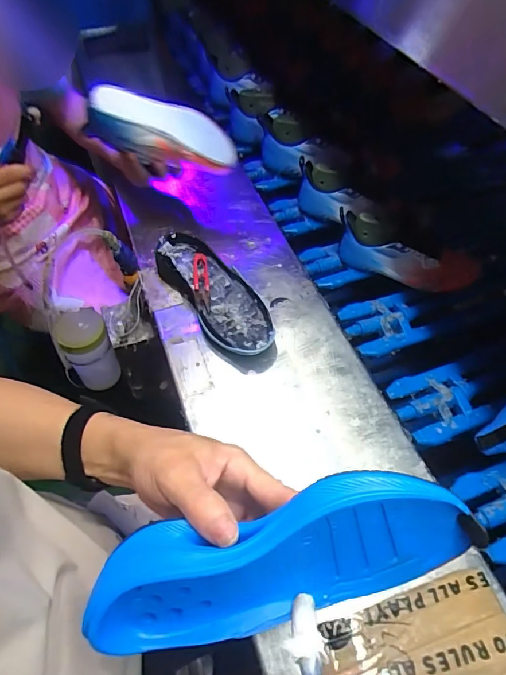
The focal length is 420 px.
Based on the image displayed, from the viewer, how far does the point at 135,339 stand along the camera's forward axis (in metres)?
0.648

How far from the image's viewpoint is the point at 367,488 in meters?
0.245

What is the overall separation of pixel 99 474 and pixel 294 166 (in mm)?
680

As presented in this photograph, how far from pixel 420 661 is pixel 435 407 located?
0.282 meters

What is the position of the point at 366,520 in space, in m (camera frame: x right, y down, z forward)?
(0.070, 0.114, 0.260)

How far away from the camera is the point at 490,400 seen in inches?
22.20

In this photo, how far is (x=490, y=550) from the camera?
45.8 centimetres

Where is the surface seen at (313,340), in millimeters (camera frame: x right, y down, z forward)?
(83, 4, 578)

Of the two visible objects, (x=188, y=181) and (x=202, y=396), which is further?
(x=188, y=181)

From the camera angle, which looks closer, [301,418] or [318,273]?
[301,418]

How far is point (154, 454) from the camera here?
303 millimetres

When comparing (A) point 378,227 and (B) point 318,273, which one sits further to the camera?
(B) point 318,273

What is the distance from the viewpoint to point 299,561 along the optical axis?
27.1 centimetres

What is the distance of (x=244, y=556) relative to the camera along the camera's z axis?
0.247 meters

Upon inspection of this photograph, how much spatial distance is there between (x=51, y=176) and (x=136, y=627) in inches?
34.16

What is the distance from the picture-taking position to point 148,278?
643 mm

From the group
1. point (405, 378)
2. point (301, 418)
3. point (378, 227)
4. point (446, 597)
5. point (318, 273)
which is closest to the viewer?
point (446, 597)

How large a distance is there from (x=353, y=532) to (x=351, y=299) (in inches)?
18.29

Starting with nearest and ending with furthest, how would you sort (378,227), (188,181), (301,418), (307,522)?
(307,522) < (301,418) < (378,227) < (188,181)

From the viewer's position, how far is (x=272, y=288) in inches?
24.84

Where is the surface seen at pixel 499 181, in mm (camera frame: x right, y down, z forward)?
(508, -321, 863)

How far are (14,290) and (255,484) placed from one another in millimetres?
732

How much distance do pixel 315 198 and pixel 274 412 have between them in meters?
0.421
